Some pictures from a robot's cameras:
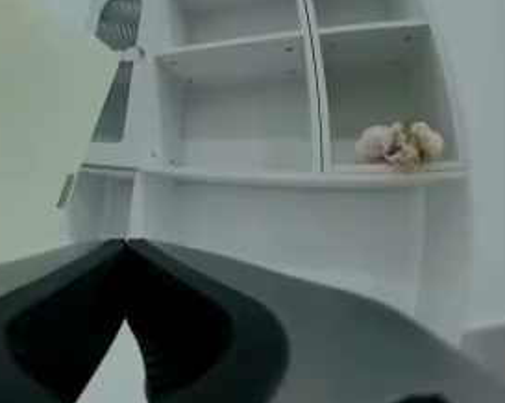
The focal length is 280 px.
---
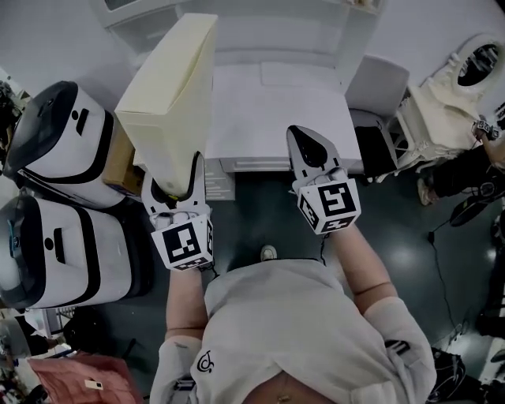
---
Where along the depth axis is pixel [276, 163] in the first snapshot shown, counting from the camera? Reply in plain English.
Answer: The camera is 82.2 cm from pixel [276, 163] in the first snapshot shown.
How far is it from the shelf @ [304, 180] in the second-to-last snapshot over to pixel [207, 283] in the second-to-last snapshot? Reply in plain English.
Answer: roughly 51.5 cm
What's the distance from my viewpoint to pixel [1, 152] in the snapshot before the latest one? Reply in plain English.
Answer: 14.5 cm.
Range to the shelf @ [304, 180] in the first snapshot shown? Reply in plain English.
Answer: About 58.6 cm.
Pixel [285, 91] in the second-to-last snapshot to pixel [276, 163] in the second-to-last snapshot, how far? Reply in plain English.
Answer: Around 21.0 cm.
